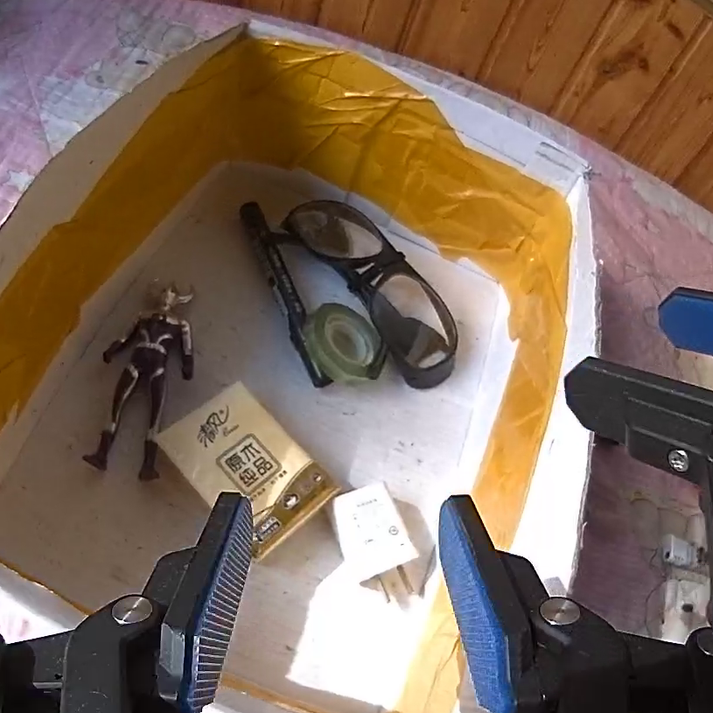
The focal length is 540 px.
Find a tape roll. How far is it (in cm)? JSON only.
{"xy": [340, 339], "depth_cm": 29.9}
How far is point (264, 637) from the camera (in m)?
0.23
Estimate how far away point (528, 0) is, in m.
0.42
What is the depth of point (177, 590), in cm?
8.2
